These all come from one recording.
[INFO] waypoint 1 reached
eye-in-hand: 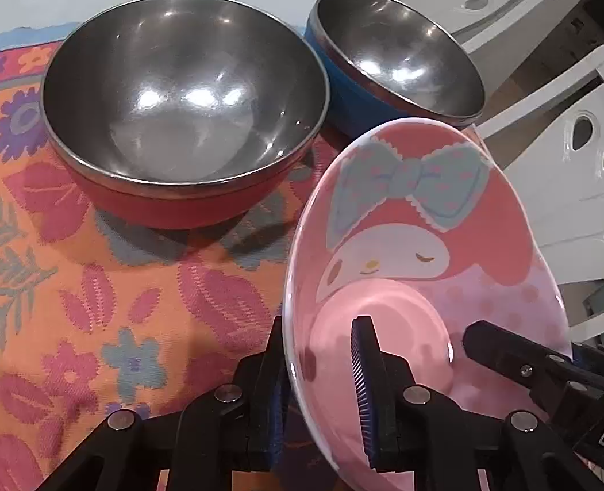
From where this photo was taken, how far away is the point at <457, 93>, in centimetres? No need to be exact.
20

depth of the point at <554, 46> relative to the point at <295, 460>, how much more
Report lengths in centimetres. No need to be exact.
248

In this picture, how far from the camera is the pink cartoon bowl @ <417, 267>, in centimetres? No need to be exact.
17

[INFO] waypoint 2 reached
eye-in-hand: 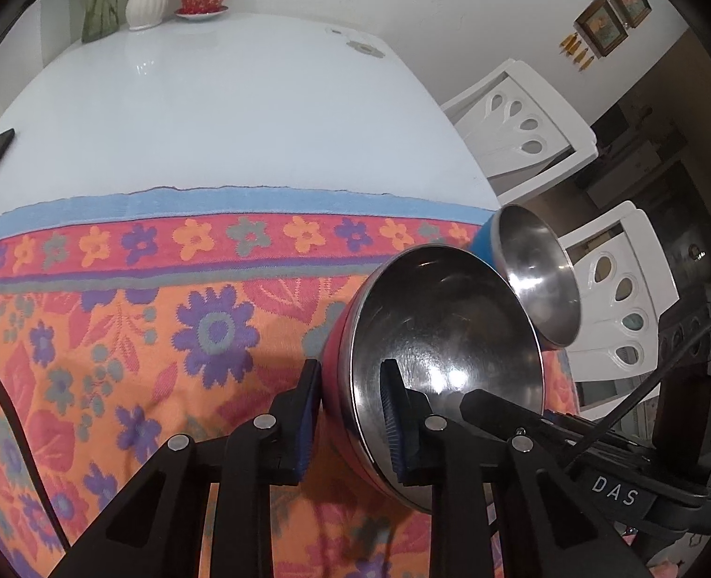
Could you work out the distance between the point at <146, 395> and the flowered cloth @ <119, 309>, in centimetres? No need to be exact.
5

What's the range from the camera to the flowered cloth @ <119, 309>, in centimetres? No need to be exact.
12

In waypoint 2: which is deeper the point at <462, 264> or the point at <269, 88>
point at <269, 88>

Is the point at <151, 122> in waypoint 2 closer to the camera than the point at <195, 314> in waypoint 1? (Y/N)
N

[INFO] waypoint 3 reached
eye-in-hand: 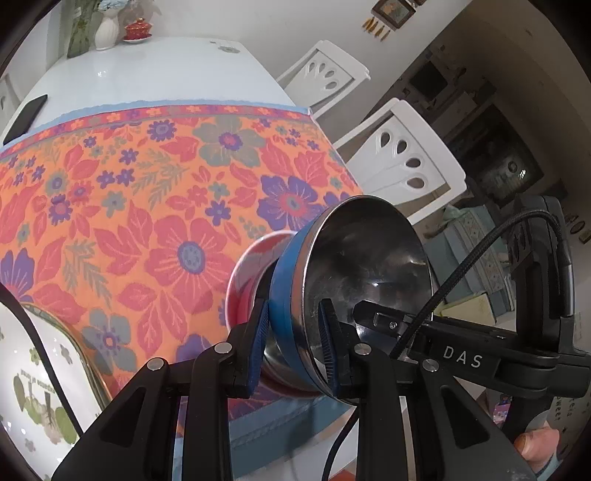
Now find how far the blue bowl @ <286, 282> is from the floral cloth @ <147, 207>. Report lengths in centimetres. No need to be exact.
21

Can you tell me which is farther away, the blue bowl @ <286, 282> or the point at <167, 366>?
blue bowl @ <286, 282>

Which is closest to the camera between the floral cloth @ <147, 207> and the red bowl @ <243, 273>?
red bowl

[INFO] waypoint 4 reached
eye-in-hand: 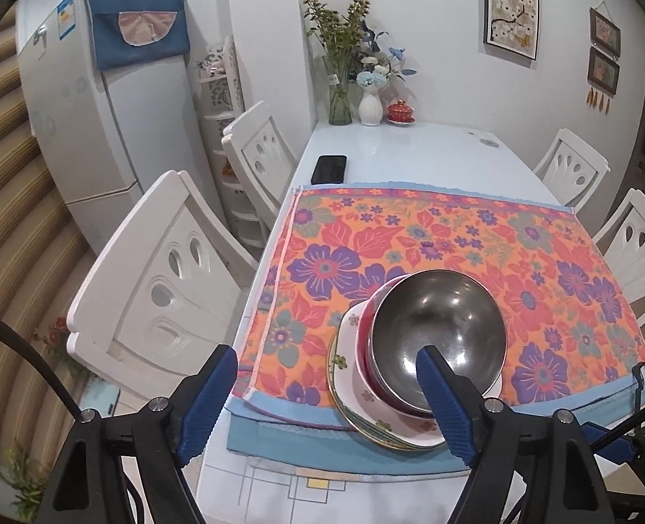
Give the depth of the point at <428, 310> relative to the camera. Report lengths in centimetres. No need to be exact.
22

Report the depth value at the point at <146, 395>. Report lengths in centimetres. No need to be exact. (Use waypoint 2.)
11

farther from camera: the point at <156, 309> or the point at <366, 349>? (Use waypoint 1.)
point at <156, 309>

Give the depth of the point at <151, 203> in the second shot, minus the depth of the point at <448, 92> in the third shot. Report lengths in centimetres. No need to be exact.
-295

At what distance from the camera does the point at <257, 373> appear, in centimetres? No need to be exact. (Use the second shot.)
15

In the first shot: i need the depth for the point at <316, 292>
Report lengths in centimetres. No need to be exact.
14

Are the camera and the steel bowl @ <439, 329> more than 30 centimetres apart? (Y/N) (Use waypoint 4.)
N

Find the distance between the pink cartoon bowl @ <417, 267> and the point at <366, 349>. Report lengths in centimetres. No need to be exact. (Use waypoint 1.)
8

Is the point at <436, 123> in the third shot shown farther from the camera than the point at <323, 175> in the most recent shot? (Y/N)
Y

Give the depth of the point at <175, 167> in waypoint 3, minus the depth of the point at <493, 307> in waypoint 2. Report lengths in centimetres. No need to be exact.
11

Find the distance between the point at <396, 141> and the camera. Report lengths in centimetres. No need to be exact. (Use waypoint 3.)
59

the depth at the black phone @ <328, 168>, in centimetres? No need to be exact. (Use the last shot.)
68

